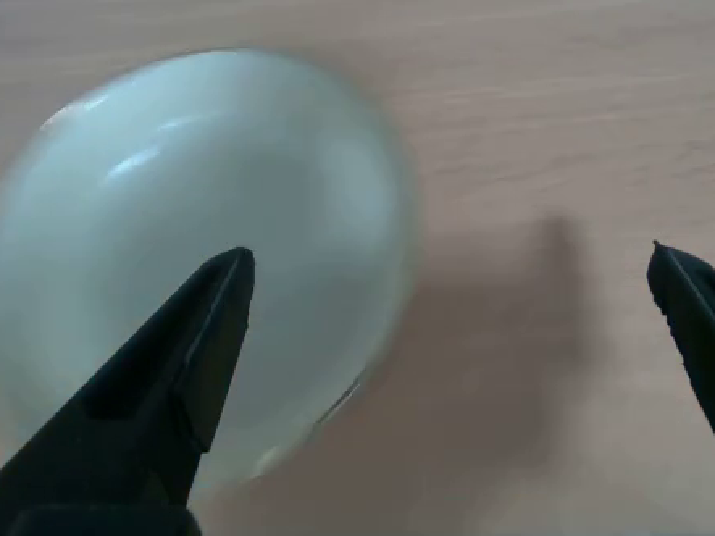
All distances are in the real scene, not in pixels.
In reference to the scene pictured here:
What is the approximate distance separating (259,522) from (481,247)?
0.376 ft

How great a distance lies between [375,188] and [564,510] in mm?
119

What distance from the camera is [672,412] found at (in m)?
0.146

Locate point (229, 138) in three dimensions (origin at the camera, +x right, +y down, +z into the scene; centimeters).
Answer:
(-4.9, -5.1, 21.1)

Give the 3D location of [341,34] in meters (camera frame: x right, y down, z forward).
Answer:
(-0.006, -0.099, 0.224)

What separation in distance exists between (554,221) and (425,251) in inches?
1.77

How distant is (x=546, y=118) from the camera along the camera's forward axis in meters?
0.186

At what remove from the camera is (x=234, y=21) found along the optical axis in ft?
0.799

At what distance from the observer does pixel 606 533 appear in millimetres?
143

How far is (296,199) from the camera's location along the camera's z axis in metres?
0.199

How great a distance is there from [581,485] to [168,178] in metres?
0.182

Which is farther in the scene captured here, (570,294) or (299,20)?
(299,20)

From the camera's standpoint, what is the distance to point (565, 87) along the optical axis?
0.188 meters

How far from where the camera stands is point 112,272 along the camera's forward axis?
0.661 ft

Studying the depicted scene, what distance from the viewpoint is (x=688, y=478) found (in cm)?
14.0

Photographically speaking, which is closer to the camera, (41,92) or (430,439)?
(430,439)

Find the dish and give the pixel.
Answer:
[192,260]
